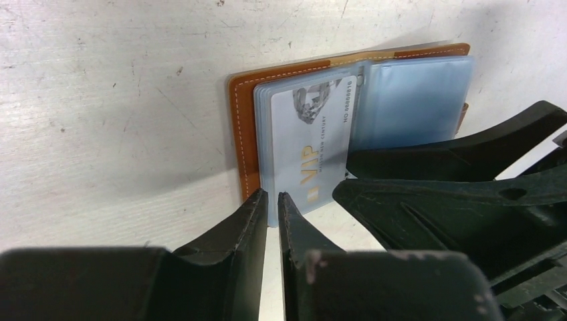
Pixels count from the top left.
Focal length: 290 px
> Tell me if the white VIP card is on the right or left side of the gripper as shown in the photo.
right
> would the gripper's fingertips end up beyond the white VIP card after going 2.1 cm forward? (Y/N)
N
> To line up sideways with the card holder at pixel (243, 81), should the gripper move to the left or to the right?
left
